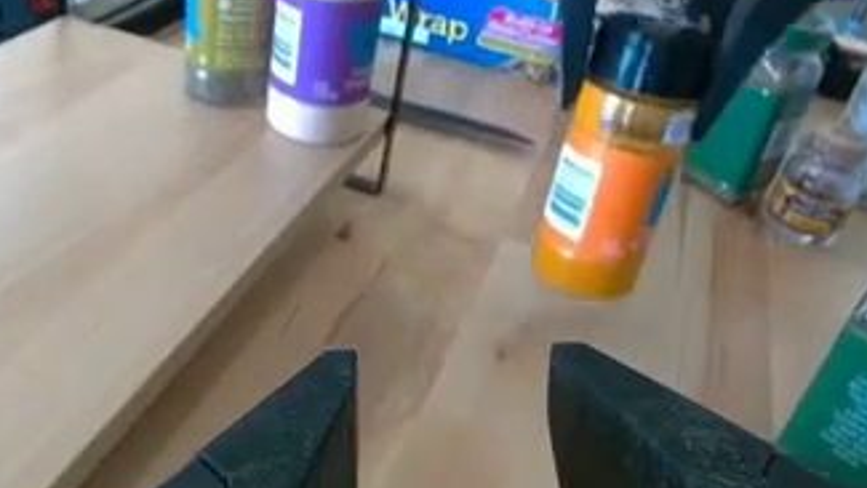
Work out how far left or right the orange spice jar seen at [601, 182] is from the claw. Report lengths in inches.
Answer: right 3.1 inches
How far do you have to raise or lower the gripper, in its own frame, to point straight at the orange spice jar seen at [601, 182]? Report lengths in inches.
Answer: down 1.6 inches
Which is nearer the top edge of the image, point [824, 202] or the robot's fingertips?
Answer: point [824, 202]
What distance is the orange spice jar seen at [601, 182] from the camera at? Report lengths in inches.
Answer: about 13.2 inches
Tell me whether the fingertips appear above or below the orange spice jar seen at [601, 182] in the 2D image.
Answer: below
